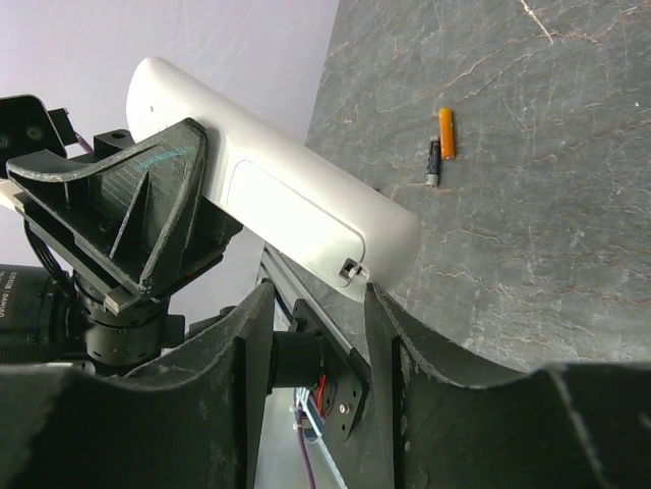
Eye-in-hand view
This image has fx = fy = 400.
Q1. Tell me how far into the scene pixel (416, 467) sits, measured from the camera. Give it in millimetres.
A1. 74 mm

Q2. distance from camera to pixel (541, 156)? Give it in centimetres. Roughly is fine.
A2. 25 cm

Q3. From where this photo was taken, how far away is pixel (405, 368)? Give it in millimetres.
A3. 81 mm

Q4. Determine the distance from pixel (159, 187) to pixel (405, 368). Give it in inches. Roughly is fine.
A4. 5 in

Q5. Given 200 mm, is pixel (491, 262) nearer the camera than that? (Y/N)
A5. N

